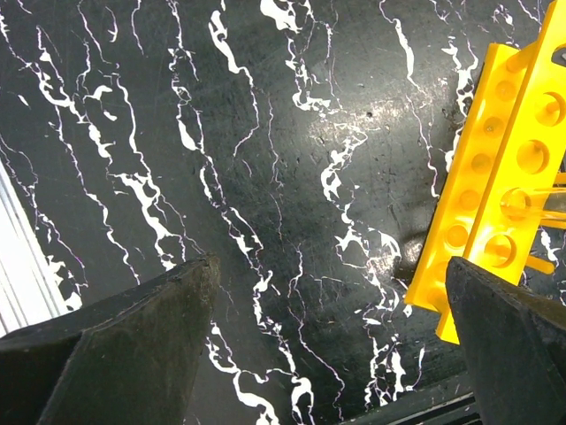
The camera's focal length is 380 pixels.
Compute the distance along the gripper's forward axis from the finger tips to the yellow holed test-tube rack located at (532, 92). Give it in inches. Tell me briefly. About 4.8 inches.
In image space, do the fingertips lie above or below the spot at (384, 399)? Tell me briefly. In the image, the fingertips are above the spot at (384, 399).
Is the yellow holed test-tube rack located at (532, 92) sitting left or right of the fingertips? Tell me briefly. Right, no doubt.
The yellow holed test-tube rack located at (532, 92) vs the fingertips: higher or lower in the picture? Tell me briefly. In the picture, the yellow holed test-tube rack located at (532, 92) appears higher than the fingertips.
